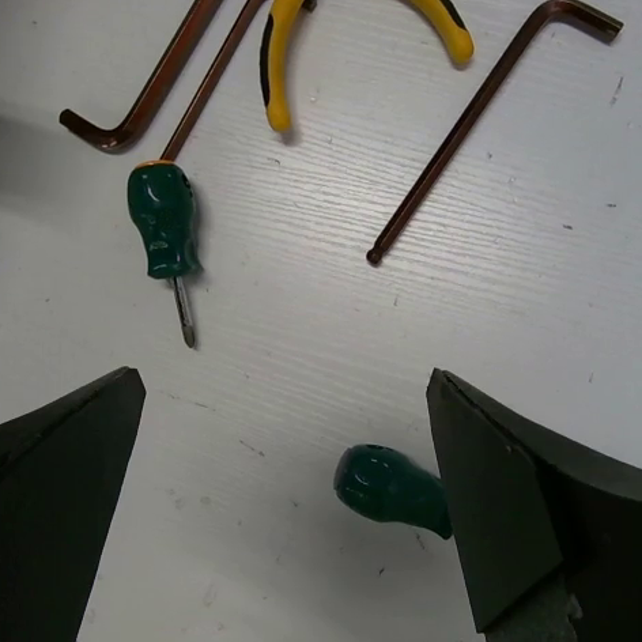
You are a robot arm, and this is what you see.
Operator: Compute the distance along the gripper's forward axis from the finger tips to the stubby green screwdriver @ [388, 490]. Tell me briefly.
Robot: Roughly 1.3cm.
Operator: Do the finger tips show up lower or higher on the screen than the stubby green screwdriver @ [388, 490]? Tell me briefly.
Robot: The finger tips are higher in the picture.
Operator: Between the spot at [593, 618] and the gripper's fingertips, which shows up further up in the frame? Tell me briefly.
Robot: The gripper's fingertips are further up in the frame.
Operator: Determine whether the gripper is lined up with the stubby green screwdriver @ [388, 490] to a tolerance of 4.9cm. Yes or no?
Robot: no
